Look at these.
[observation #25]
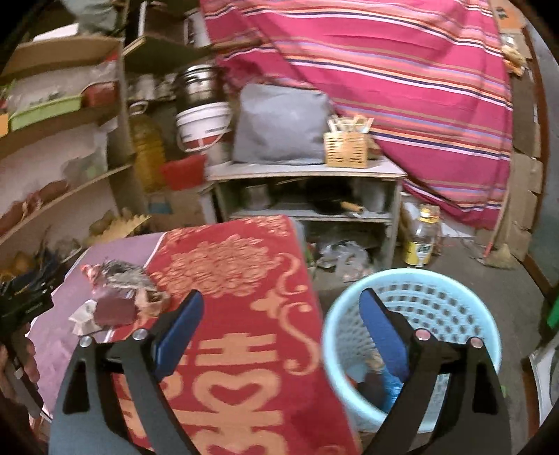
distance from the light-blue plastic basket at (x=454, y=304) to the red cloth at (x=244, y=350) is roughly 322 mm
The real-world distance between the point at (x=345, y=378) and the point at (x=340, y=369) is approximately 11 mm.
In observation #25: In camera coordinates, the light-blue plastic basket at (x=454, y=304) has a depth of 243 mm.
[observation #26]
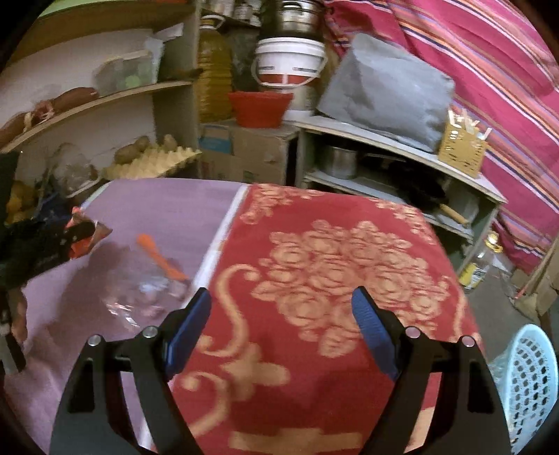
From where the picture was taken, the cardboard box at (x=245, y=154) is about 643 mm away.
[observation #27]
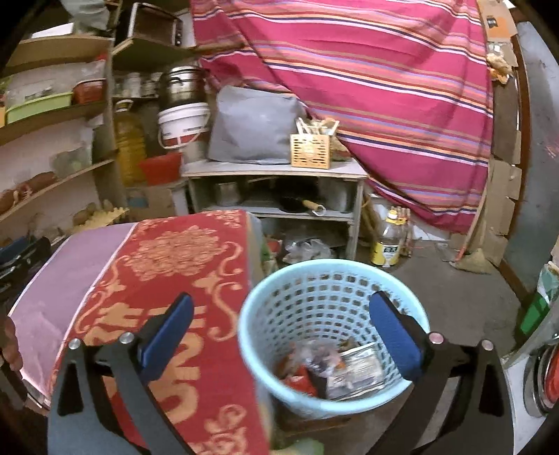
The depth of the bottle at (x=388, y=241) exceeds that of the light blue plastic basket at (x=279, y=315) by 654 mm.
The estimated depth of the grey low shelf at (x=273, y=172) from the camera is 784 mm.
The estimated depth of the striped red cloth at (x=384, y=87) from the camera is 832 mm.
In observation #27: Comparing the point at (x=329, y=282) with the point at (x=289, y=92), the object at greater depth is the point at (x=289, y=92).
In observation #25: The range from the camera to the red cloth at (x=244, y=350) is 231 mm.
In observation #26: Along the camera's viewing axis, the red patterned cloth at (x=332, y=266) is 247 mm out.
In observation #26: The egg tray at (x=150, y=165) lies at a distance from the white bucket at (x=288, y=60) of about 637 mm.
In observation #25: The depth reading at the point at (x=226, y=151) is 1039 mm.
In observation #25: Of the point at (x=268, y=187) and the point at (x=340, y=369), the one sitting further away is the point at (x=268, y=187).
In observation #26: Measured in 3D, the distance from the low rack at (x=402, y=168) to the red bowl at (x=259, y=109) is 633 mm.
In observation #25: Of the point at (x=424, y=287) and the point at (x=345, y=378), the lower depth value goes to the point at (x=345, y=378).
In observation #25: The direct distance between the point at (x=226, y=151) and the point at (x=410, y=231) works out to 1029 mm.
